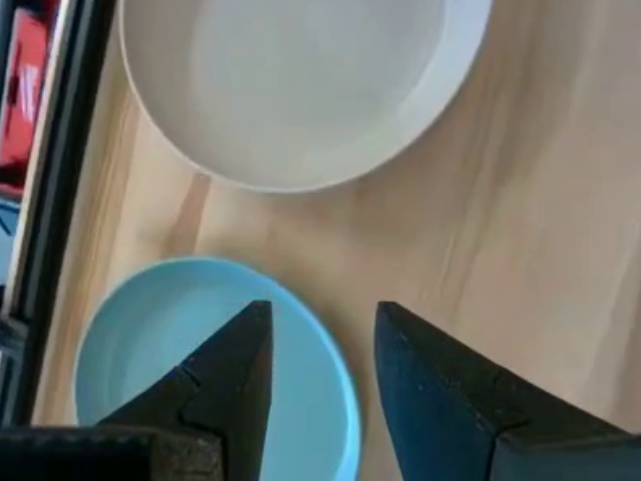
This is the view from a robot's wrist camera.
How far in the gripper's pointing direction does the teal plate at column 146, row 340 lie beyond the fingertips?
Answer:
7.7 in in the pointing direction.
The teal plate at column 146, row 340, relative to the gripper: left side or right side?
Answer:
Confirmed: left.
